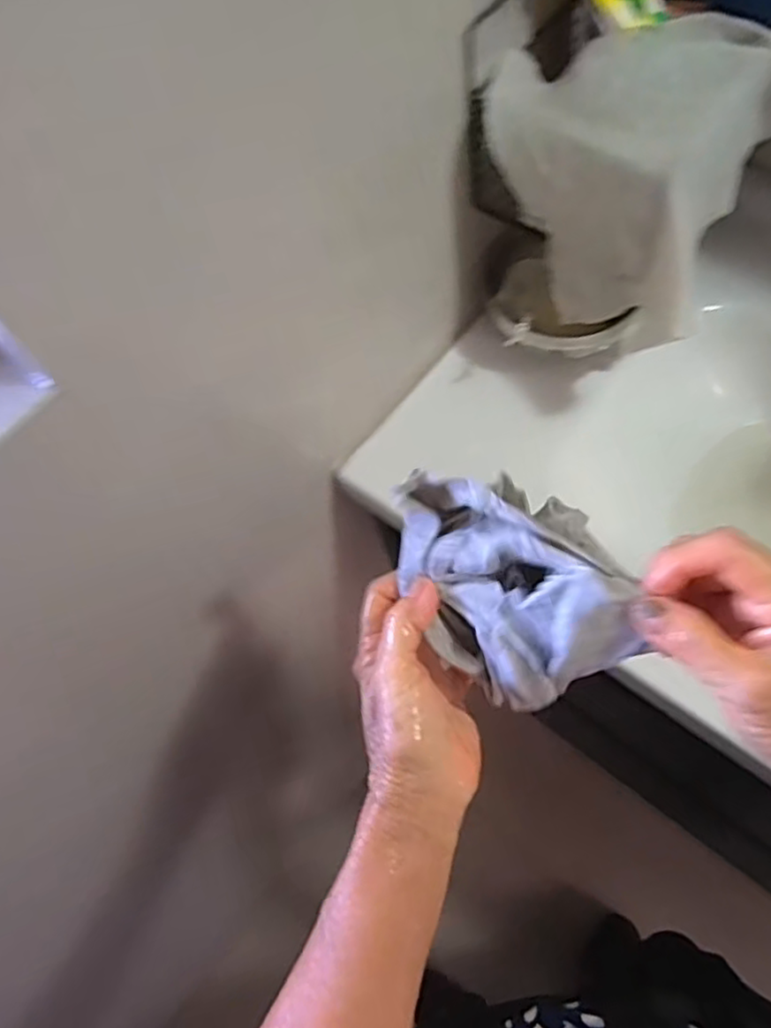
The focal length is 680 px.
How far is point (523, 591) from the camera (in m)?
0.317
